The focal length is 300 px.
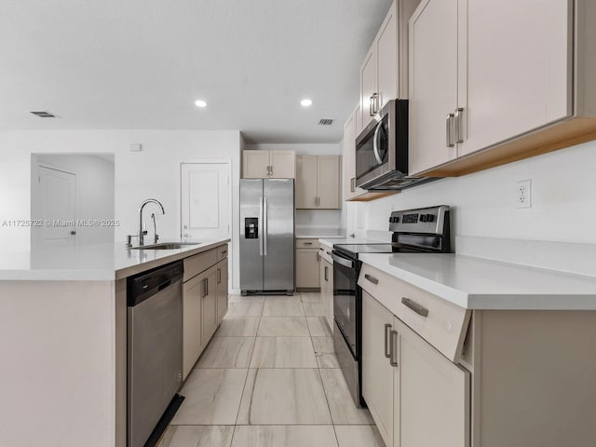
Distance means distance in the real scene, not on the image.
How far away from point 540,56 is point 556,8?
11 cm

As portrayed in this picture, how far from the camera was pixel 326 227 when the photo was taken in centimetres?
525

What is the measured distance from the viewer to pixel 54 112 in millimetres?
3785

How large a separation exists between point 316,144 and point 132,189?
119 inches

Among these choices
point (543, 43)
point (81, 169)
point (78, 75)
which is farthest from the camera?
point (81, 169)

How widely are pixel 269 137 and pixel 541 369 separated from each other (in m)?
4.65

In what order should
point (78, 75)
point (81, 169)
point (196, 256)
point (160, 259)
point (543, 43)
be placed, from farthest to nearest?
1. point (81, 169)
2. point (78, 75)
3. point (196, 256)
4. point (160, 259)
5. point (543, 43)

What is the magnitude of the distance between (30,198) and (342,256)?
5.04 metres

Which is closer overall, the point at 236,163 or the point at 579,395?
the point at 579,395

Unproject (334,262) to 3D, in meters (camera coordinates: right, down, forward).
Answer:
(0.28, 0.29, 2.28)

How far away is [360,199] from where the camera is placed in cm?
337

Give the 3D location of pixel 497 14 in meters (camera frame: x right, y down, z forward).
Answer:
(0.64, -0.68, 0.97)

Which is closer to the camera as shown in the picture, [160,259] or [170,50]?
[160,259]

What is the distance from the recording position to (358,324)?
1648 millimetres

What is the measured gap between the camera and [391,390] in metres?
1.19

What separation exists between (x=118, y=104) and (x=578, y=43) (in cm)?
411

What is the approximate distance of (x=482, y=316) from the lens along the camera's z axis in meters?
0.70

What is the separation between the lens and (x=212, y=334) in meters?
2.63

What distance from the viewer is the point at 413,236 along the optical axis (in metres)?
2.05

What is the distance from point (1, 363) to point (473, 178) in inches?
84.7

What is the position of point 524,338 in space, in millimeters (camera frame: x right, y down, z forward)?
(526, 267, 699)

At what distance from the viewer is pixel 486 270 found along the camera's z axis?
1068 mm

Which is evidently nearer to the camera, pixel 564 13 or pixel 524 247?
pixel 564 13
